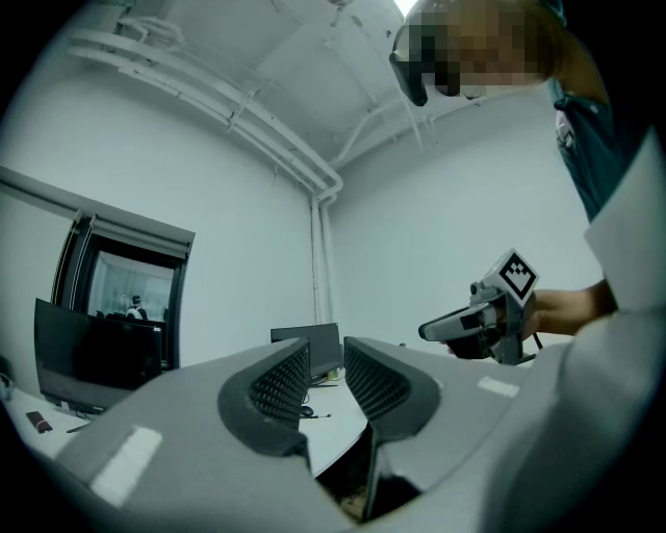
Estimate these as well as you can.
If you stretched a string from the spot at pixel [450, 176] straight to the spot at pixel [285, 325], how long would it be? In m, please.
=> 2.06 m
Between the spot at pixel [342, 192] and the spot at pixel [450, 176], which is at greater depth?
=> the spot at pixel [342, 192]
The spot at pixel [285, 325] — depth? In m, please.
=> 1.12 m
What's the range from the camera to the spot at pixel [254, 304]? In m, please.
=> 0.97 m
Of the spot at pixel [288, 285] and the spot at pixel [323, 290], which one is farther from the camera?
=> the spot at pixel [323, 290]
